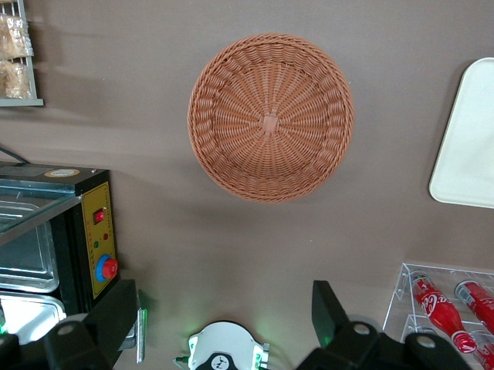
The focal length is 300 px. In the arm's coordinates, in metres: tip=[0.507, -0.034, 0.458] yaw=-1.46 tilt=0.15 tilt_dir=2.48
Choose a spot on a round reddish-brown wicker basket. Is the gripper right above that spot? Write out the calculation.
Round reddish-brown wicker basket: at (271, 116)
Going straight down, the gripper lands at: (265, 154)
Gap right in the image: about 0.011 m
Gap up in the image: about 0.074 m
Image right, in the arm's axes = (cos(yaw), sin(yaw)) = (cos(-1.46), sin(-1.46)) = (0.111, -0.994)
Image up, in the arm's axes = (-sin(yaw), cos(yaw)) = (0.994, 0.111)
Move = gap right * image right + gap up * image up = 0.011 * (0.111, -0.994) + 0.074 * (0.994, 0.111) = (0.075, -0.003) m
Target = tip + move = (0.507, -0.034) + (0.075, -0.003) = (0.582, -0.037) m
Length of the move = sqrt(0.075^2 + (-0.003)^2) = 0.075 m
Lined up (within 0.02 m)? 0.075 >= 0.02, so no
